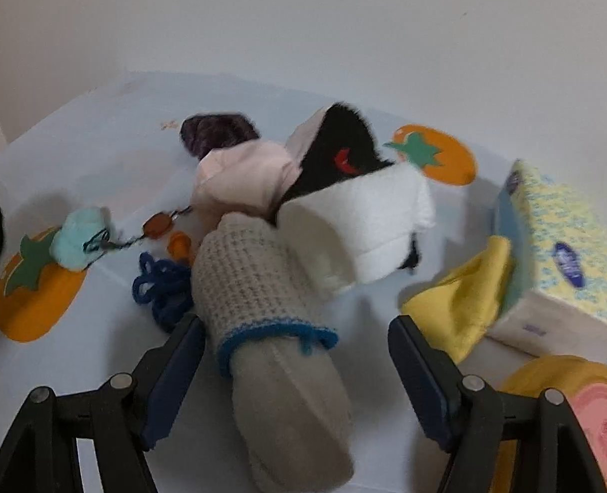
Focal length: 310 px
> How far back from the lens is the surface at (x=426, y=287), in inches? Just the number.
5.7
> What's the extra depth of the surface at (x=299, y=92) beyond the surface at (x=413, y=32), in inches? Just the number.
3.1
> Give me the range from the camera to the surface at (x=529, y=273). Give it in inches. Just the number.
4.5
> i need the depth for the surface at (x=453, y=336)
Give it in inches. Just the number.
4.9
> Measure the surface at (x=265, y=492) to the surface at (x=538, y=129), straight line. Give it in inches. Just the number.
12.6
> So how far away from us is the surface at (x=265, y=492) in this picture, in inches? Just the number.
3.1
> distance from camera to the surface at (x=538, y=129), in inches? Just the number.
8.1
